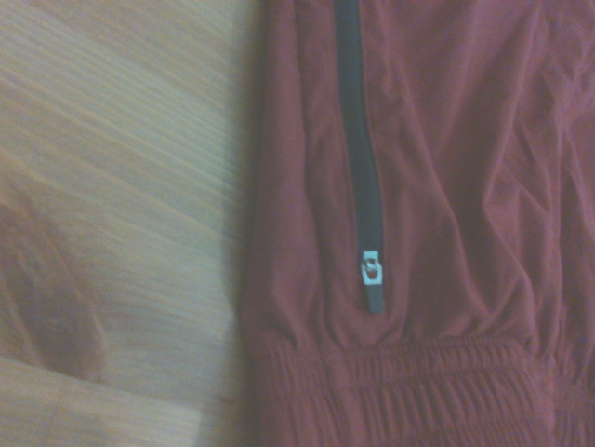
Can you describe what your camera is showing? A reddish garment with a gathered elastic band and a dark zipper with a shiny metallic slider is lying on a light wooden surface with a brown knot.
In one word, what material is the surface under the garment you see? Wood
How far away from the viewer does the dark zipper seen at [358, 158] sit? around 19.5 cm
What's the depth to pixel [385, 23]? around 21.9 cm
Distance of pixel [463, 145] from the lens? around 22.9 cm
Estimate the true distance between the dark zipper seen at [358, 158] and the gathered elastic waistband seen at [409, 392]. around 8.2 cm
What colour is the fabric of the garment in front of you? Dark red or maroon
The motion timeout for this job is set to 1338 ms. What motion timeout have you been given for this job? 1338 ms
